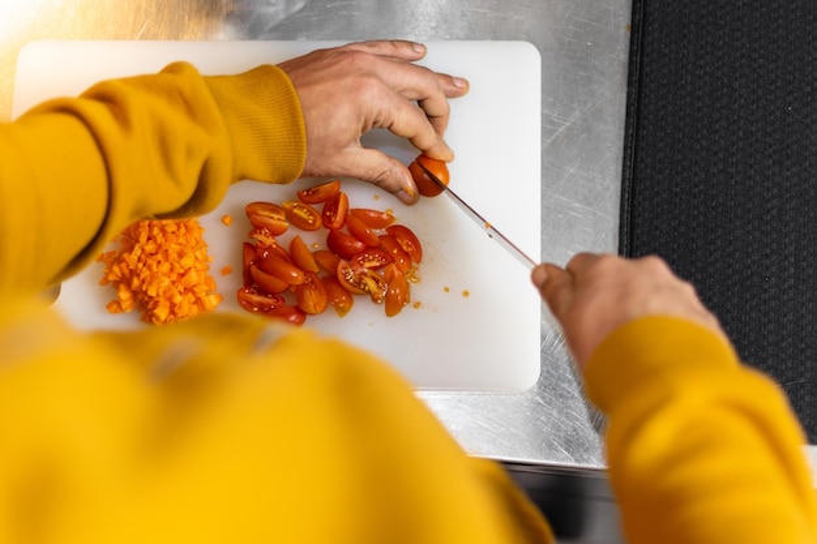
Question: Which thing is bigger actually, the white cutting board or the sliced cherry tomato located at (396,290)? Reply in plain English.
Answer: When the white cutting board is compared to the sliced cherry tomato located at (396,290), the one with the greater longest dimension is the white cutting board.

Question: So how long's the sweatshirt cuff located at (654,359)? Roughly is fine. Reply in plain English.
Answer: The longest measurement of the sweatshirt cuff located at (654,359) is around 0.08m.

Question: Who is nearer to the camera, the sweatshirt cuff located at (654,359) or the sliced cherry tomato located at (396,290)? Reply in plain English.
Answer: Of the sweatshirt cuff located at (654,359) and the sliced cherry tomato located at (396,290), the one in front from the camera's view is the sweatshirt cuff.

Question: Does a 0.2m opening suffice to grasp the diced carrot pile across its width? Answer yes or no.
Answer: yes

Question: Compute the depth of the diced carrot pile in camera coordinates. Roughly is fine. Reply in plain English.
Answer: Seen from the camera, the diced carrot pile lies at a depth of 0.85m.

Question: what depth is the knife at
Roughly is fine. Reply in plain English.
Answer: The knife sits 0.90m from the camera.

